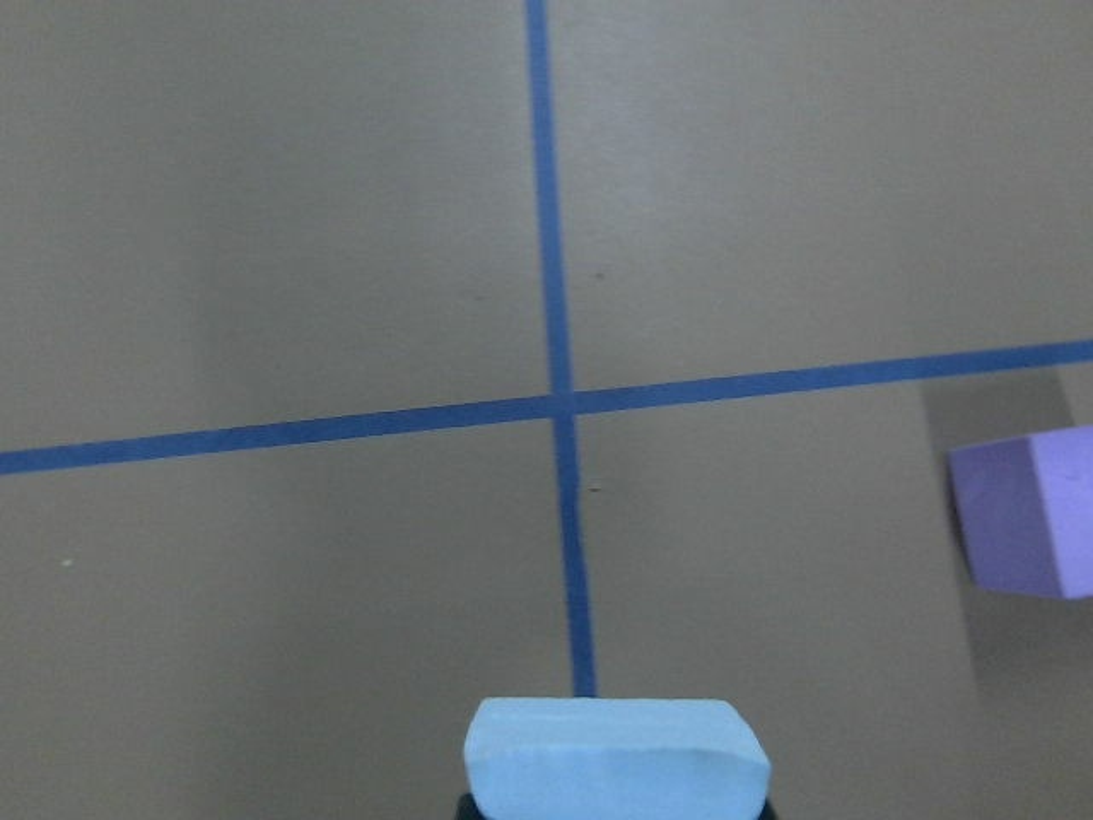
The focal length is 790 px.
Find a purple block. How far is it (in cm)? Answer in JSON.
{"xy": [1022, 491], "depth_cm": 29.4}
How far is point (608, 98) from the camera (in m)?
0.346
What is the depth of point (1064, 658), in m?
0.334
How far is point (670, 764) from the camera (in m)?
0.139
